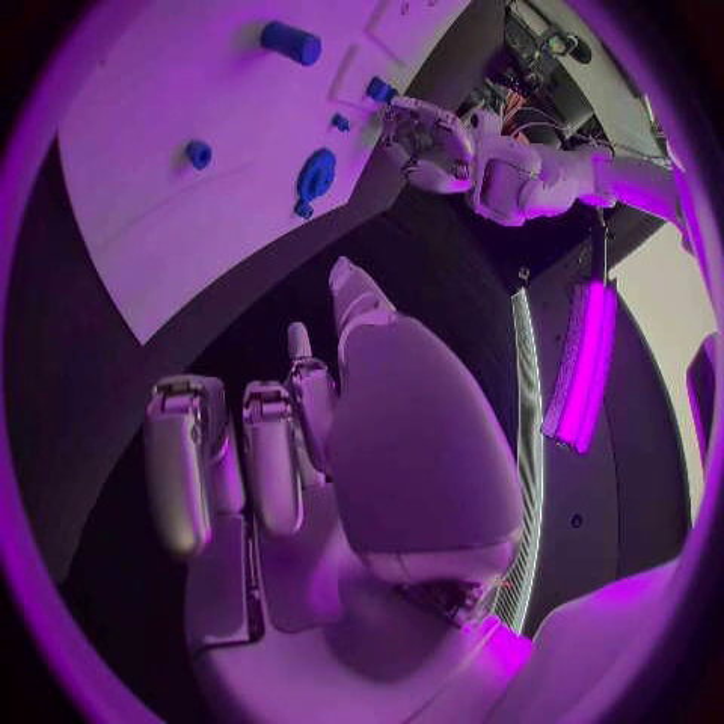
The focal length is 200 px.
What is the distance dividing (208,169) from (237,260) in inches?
4.93

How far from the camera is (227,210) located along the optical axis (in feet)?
0.476

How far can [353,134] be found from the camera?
0.701 feet

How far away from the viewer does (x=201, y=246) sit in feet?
0.477

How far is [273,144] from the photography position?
0.132 metres

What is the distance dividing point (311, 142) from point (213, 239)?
13.3 cm

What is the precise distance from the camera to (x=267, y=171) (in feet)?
0.502

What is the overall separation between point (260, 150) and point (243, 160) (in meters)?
0.017

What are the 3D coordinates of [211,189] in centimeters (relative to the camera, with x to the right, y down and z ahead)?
(-11.4, -10.8, 11.3)

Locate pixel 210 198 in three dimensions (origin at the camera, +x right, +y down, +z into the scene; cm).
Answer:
(-11.8, -10.6, 11.9)

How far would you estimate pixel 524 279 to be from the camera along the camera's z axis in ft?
6.674

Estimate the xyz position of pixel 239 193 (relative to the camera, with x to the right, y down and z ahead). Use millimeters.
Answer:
(-108, -123, 144)

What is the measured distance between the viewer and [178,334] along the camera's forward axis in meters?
0.191

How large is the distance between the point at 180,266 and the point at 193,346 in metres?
0.138

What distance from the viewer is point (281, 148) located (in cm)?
14.4

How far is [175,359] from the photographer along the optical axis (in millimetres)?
211
